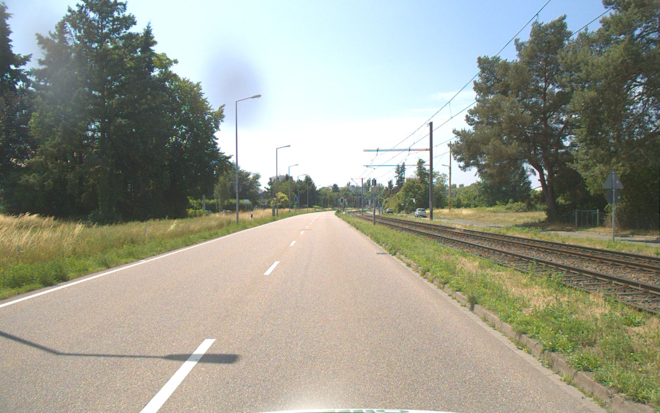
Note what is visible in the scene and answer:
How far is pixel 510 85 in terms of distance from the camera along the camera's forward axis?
4391 cm

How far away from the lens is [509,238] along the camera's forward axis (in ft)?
93.6

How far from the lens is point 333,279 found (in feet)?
36.8

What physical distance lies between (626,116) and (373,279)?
73.8 ft

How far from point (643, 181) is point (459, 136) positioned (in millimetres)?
16085

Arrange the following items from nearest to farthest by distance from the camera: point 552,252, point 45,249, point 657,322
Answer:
point 657,322
point 45,249
point 552,252

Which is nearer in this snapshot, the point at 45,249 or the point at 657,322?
the point at 657,322

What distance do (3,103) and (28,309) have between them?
5608cm

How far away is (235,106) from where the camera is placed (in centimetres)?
3800

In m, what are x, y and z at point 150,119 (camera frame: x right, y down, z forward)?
(-16.16, -6.95, 48.55)

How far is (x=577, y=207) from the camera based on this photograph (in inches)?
1702

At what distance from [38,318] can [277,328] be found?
125 inches

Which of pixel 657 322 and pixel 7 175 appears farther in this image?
pixel 7 175

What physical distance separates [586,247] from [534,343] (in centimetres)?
1708

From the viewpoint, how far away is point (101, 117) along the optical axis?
4920 centimetres

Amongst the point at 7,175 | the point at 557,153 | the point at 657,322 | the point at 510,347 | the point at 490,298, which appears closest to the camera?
the point at 510,347

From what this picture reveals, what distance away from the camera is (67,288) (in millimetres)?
9880

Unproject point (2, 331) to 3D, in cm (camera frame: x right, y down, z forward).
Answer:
(-387, 142, 645)

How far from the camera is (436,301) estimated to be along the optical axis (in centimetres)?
878

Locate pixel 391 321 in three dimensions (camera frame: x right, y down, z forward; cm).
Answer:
(73, 147, 725)

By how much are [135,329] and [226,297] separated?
7.96ft

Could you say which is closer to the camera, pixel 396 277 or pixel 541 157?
pixel 396 277

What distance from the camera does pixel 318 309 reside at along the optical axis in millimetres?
8114
